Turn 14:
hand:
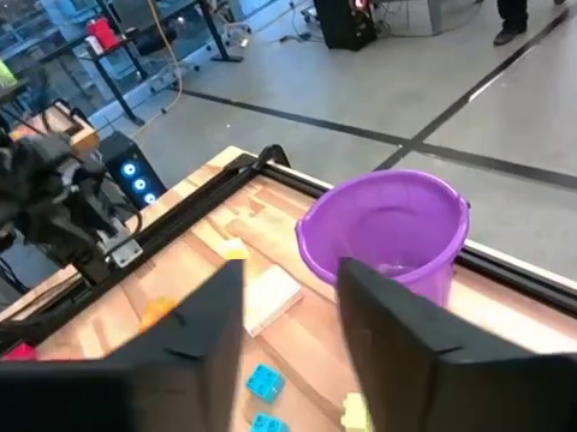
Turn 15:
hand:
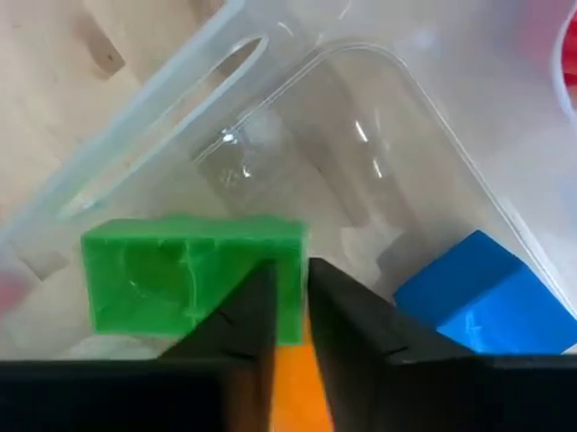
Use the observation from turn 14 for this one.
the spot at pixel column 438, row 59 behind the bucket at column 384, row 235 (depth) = 232 cm
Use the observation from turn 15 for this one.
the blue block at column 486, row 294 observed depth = 12 cm
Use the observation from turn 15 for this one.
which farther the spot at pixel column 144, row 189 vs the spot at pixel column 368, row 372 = The spot at pixel column 144, row 189
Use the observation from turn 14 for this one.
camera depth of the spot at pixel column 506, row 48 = 259 cm
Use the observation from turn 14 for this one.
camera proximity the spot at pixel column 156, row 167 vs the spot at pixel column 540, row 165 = The spot at pixel column 540, row 165
